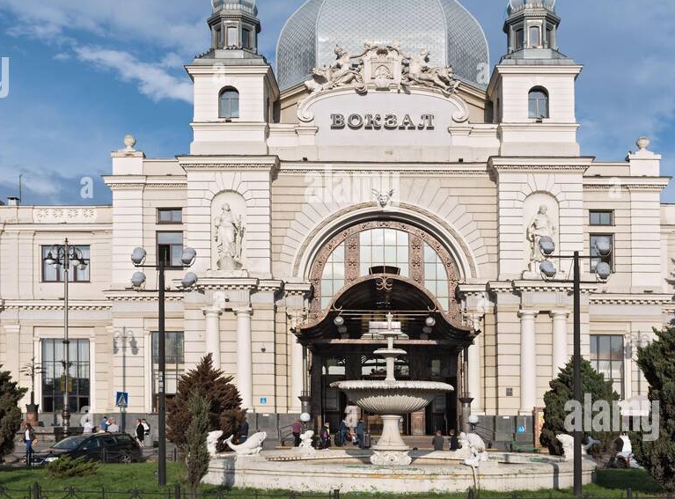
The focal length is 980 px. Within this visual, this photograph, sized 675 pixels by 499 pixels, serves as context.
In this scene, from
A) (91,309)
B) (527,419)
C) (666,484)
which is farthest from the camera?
(91,309)

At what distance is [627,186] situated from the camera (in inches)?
1915

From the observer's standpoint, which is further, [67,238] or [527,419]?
[67,238]

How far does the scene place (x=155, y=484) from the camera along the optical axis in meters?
24.8

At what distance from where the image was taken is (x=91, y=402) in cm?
4992

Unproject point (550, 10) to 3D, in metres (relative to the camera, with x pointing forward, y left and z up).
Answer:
(47.78, -10.44, 11.74)

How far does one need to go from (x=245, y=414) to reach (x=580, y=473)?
2092 centimetres

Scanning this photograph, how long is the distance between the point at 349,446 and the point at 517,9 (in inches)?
916

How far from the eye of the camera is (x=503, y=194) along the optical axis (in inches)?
1736

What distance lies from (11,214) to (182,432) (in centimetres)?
2483

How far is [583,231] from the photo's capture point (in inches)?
1793

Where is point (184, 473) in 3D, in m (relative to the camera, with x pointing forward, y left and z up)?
(20.66, 3.20, -4.68)

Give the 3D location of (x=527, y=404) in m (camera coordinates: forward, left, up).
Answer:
(42.62, -8.24, -6.71)

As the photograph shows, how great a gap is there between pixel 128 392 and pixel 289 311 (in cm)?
883

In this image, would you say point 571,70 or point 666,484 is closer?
point 666,484

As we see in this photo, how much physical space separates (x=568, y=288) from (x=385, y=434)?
59.1 feet

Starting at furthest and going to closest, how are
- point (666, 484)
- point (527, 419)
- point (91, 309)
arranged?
point (91, 309)
point (527, 419)
point (666, 484)

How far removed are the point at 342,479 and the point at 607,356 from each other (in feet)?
92.2

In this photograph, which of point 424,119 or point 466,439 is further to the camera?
point 424,119

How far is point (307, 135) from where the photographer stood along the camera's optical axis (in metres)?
45.5

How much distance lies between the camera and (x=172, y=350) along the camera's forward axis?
156ft

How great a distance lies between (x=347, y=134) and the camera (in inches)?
1790

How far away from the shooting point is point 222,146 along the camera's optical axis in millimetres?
44903
